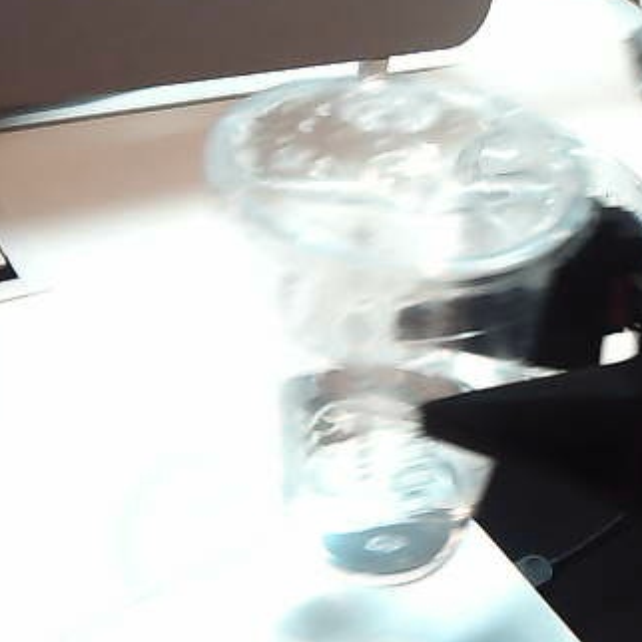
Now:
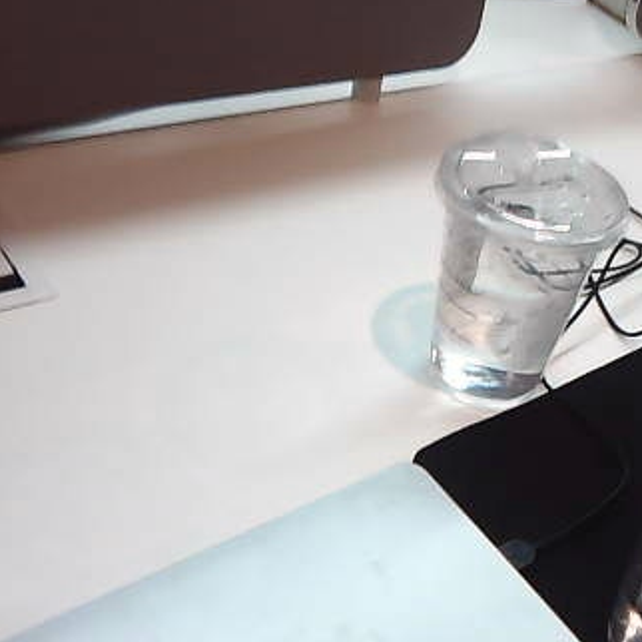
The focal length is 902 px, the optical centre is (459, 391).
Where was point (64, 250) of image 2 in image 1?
[59, 239]
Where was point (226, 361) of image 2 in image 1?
[229, 361]
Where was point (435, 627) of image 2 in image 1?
out of view
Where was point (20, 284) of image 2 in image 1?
[13, 275]
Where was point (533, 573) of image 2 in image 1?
[550, 590]
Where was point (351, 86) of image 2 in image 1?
[357, 67]
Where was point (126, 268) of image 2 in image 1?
[124, 259]
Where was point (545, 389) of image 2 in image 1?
hidden
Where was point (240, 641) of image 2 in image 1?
out of view
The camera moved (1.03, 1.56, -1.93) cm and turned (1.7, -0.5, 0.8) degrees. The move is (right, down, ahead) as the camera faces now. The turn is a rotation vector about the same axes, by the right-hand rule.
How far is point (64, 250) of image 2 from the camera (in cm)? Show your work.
Same point in image 1: (59, 239)
Lens distortion: small
Without the rotation = (59, 239) rotated by (-1.7, 0.5, -0.8) degrees = (68, 272)
Disparity in y = 272 - 250 = 22 px
Pixels from centre = 272 - 391 = -119 px
Depth = (focal length · move down - pixels from centre · move ahead) / disparity = (902 · 1.56 - (-119) · (-1.93)) / 22 = (1407.12 - 229.67) / 22 = 1177.45 / 22 = 53.5 cm
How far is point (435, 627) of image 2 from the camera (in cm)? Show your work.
Same point in image 1: out of view, so can't triangulate
Depth by eye ≈ 37.4 cm
